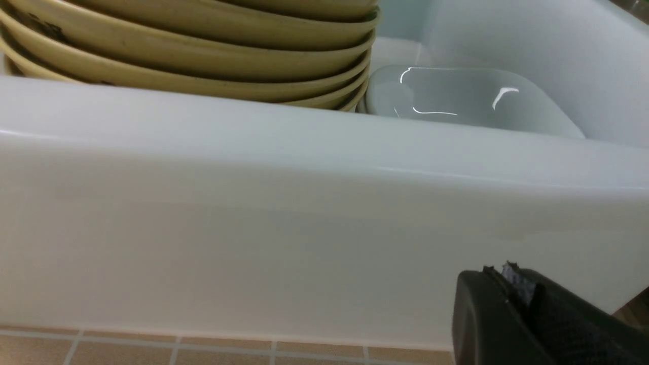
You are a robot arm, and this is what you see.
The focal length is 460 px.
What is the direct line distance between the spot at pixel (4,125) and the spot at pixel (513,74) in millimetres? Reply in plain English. The straight-line distance between the spot at pixel (4,125) and the spot at pixel (513,74) is 304 mm.
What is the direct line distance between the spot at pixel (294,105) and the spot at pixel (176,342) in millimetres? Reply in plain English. The straight-line distance between the spot at pixel (294,105) and the spot at pixel (176,342) is 137 mm.
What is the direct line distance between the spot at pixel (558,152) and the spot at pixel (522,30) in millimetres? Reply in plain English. The straight-line distance between the spot at pixel (558,152) and the spot at pixel (522,30) is 280 mm.
